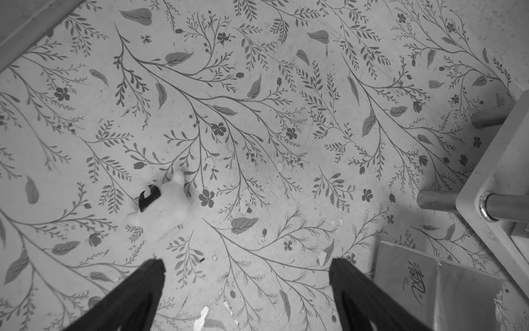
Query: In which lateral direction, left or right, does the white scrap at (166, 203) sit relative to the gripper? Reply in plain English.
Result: The answer is left.
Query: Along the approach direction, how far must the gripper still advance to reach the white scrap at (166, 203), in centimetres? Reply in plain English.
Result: I'd say 7.8 cm.
